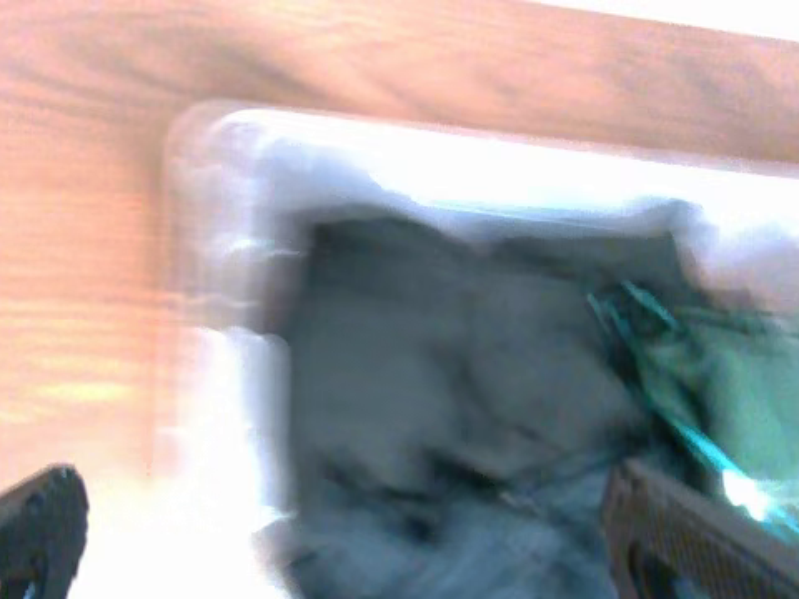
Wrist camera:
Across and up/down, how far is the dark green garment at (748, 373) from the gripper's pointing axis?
right: 21.5 cm, down: 8.3 cm
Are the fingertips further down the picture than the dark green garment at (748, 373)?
yes
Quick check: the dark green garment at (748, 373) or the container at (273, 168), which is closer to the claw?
the container
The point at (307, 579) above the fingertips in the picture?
no
